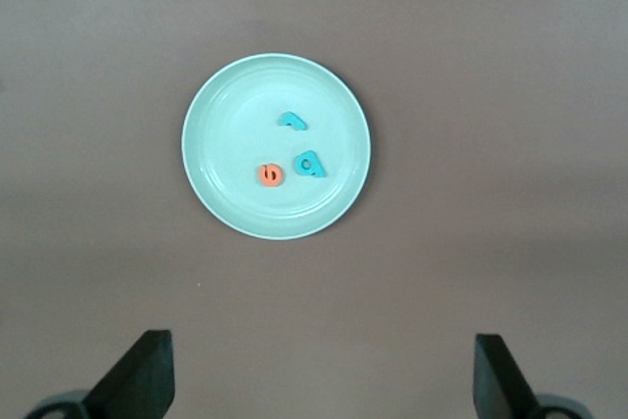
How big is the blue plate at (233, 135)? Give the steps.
Real size ≈ 20.0 cm
Edge pixels: (182, 147), (370, 147)
Size in the image = 370 - 182 = 188 px
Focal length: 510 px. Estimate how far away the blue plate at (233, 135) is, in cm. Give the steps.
Depth = focal length · real size / size in the image = 510 · 20.0 / 188 = 54.3 cm
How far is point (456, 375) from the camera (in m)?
0.619
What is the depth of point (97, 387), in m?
0.118
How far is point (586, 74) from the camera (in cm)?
55.2
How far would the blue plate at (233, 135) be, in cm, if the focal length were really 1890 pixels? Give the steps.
Depth = focal length · real size / size in the image = 1890 · 20.0 / 188 = 201.1 cm
